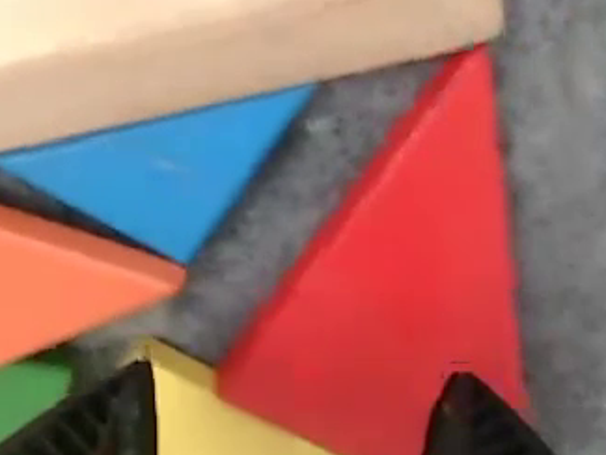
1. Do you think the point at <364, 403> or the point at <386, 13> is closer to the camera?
The point at <386, 13>, I think.
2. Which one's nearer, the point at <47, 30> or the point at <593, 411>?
The point at <47, 30>.
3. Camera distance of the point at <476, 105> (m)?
About 0.119 m.
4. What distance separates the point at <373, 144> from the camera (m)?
Roughly 0.129 m.
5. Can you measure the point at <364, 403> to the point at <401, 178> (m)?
I get 0.039 m.
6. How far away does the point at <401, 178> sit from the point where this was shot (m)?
0.122 m, roughly.
